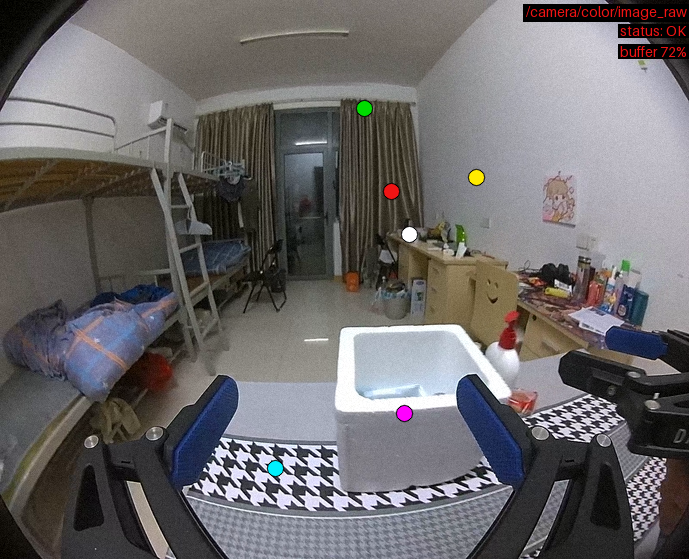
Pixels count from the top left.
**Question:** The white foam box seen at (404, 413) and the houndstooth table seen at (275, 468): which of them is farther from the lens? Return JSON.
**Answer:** {"result": "houndstooth table"}

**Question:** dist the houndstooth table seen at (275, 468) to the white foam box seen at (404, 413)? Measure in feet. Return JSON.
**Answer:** {"result_ft": 0.7}

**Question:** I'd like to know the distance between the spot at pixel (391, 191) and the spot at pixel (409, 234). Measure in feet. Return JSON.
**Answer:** {"result_ft": 3.5}

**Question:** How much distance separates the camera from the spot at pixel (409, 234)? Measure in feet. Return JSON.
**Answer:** {"result_ft": 9.3}

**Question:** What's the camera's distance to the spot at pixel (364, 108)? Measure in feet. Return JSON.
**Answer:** {"result_ft": 10.1}

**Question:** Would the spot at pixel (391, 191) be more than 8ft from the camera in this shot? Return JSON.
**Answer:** {"result": true}

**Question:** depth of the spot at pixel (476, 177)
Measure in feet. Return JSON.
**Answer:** {"result_ft": 6.8}

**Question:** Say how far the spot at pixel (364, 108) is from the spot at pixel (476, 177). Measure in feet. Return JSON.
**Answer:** {"result_ft": 7.0}

